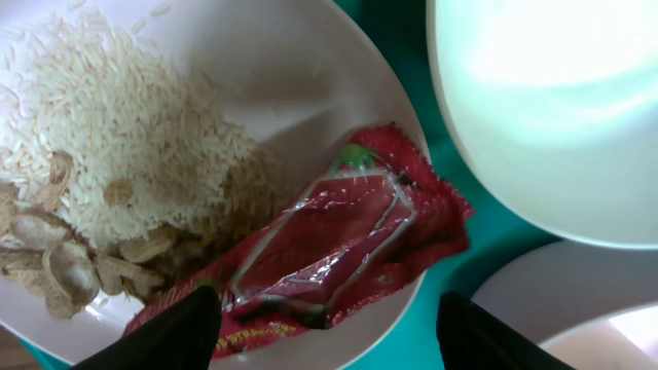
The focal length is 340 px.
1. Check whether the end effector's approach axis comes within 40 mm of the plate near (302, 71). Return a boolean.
false
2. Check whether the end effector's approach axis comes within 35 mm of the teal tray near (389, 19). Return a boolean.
false
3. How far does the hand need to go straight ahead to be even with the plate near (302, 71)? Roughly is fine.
~44 mm
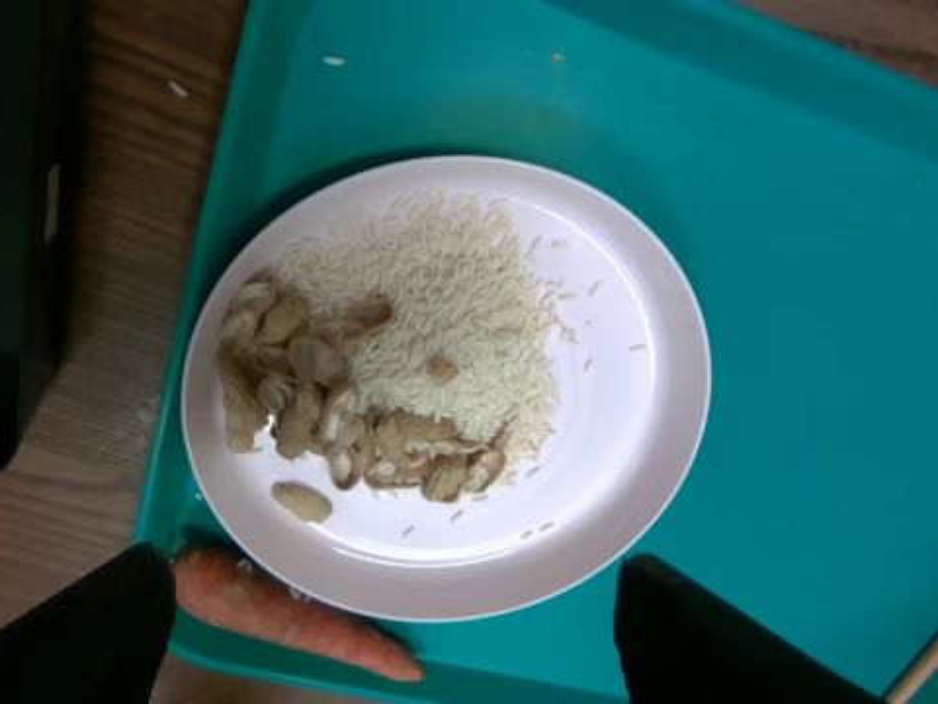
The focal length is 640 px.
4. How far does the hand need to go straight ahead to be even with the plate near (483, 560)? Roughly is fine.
~134 mm
